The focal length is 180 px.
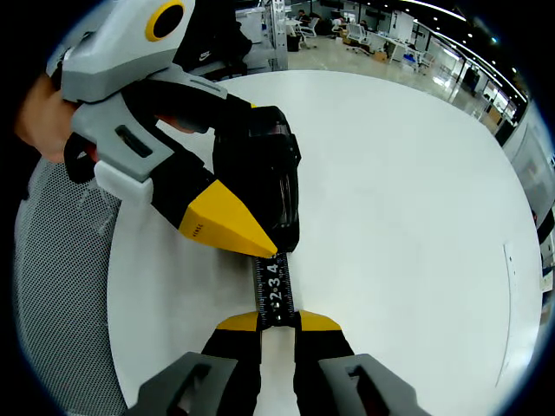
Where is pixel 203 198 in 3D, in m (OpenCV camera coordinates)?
(-0.037, -0.010, 0.081)

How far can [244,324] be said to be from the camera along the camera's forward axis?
8.2cm

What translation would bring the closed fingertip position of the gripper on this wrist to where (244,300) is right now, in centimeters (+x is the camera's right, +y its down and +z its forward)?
(-3.3, 0.4, 1.2)

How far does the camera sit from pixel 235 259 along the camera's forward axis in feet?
0.496

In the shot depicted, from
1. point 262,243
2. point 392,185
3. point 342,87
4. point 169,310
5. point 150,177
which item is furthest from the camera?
point 342,87

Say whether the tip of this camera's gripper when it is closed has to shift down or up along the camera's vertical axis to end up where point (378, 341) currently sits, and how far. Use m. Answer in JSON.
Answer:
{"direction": "down", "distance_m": 0.043}

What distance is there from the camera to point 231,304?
0.447 feet

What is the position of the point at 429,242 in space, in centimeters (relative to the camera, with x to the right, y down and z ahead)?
(15.4, 2.4, 14.3)

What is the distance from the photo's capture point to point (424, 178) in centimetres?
17.1

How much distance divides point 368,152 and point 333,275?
0.144m

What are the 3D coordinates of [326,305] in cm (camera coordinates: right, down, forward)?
(3.7, 6.9, 13.3)

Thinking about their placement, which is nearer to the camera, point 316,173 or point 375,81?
point 316,173

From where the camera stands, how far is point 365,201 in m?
0.165

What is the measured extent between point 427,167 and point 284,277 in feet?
0.739

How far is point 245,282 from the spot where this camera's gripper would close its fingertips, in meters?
0.038

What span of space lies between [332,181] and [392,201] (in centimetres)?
6.7

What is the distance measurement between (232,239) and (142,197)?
0.050 metres

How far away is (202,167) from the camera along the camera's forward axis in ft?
0.284

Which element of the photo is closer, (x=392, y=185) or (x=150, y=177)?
(x=150, y=177)

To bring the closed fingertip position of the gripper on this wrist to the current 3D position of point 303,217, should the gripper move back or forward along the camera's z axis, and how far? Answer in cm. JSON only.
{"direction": "forward", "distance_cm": 3.8}

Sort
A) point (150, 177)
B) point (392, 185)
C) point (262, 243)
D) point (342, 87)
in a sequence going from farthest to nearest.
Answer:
point (342, 87)
point (392, 185)
point (262, 243)
point (150, 177)

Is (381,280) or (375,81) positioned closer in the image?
(381,280)

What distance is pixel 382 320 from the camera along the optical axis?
0.399 ft

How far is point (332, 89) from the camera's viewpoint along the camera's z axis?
0.262 m

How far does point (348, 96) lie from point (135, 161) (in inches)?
12.60

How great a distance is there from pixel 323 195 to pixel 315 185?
14mm

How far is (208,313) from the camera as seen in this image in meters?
0.134
